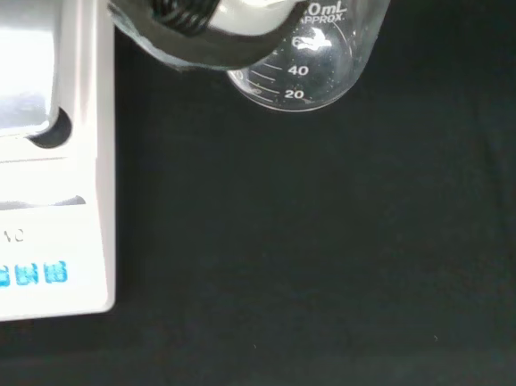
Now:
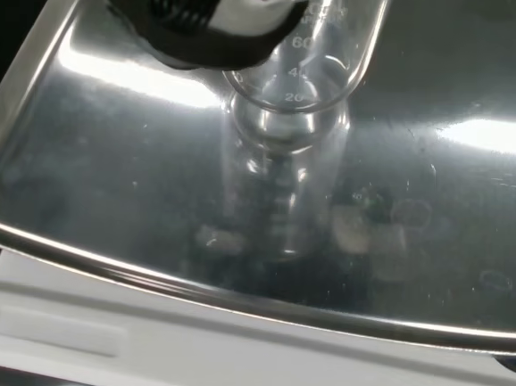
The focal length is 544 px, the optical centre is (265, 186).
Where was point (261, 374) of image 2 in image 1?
out of view
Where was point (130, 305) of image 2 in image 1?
out of view
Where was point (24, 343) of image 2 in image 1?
out of view
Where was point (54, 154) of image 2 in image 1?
out of view
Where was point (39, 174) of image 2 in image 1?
out of view
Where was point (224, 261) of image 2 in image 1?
out of view
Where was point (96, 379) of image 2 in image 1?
out of view
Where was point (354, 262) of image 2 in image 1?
out of view
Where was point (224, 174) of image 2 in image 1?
out of view
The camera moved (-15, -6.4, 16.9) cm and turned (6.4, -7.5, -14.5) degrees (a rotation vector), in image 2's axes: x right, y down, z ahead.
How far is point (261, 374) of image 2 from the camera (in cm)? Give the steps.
In image 1: out of view, so can't triangulate
Depth by eye ≈ 16.3 cm
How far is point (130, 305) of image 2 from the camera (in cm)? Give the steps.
In image 1: out of view, so can't triangulate
Depth by eye ≈ 17.2 cm
